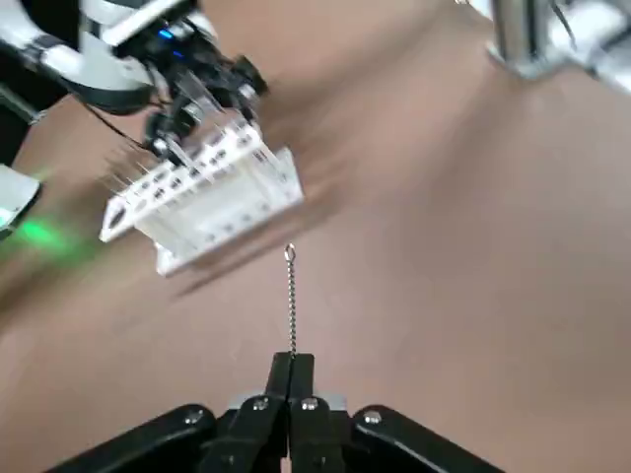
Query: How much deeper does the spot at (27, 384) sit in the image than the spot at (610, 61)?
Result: Around 6.5 inches.
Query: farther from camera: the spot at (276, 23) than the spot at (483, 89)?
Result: Yes.
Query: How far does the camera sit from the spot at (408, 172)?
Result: Around 15.6 inches.
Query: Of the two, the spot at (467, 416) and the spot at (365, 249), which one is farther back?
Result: The spot at (365, 249).
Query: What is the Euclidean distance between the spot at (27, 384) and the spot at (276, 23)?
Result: Around 30.3 inches.
